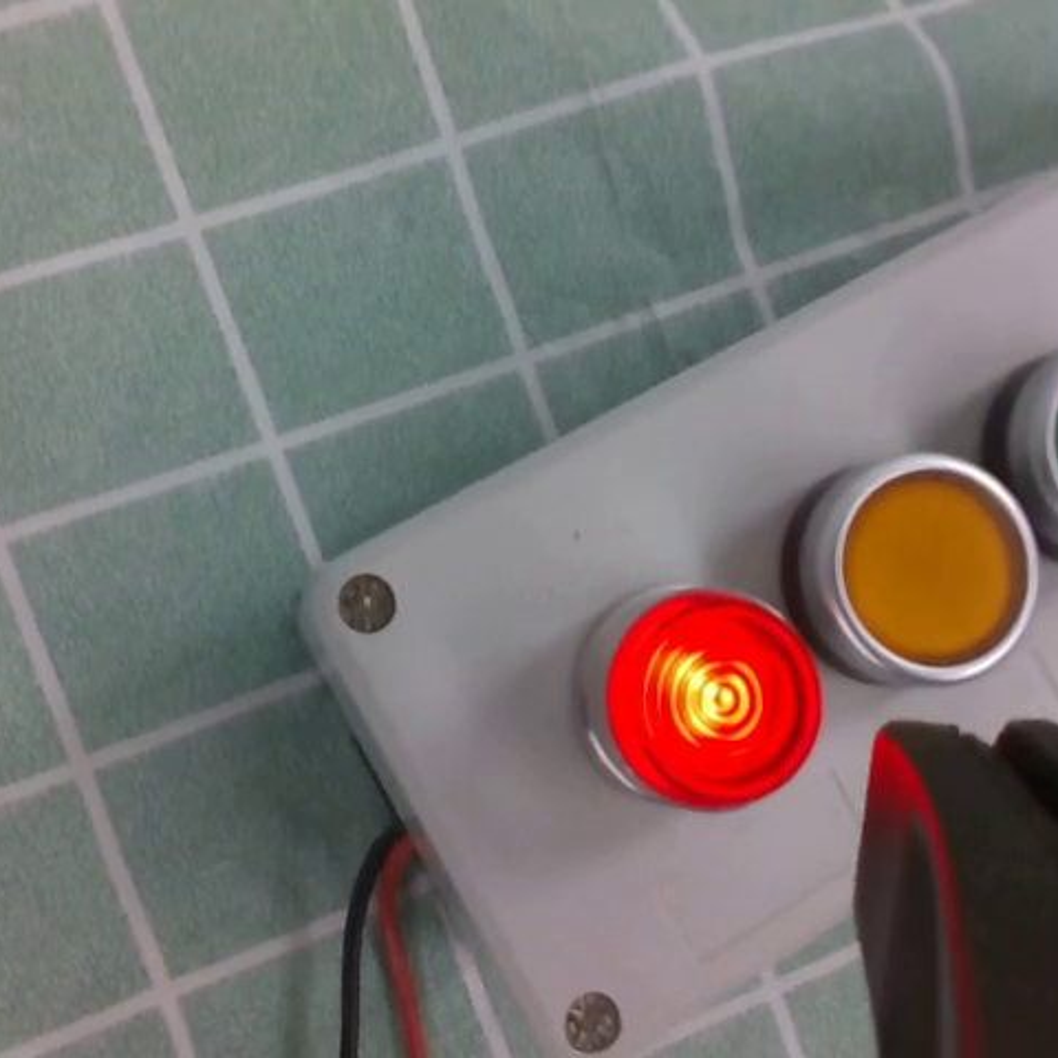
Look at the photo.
[request] Estimate the lit button seen at <702, 695>'s real width, not how big it looks in the image. Measure in m. Number only.
[reply] 0.026
[request] What depth does the camera see the lit button seen at <702, 695> at in m? Number only.
[reply] 0.150
[request] Kindly provide the distance between the box seen at <481, 583> and the lit button seen at <702, 695>. Measure in m. Number only.
[reply] 0.031
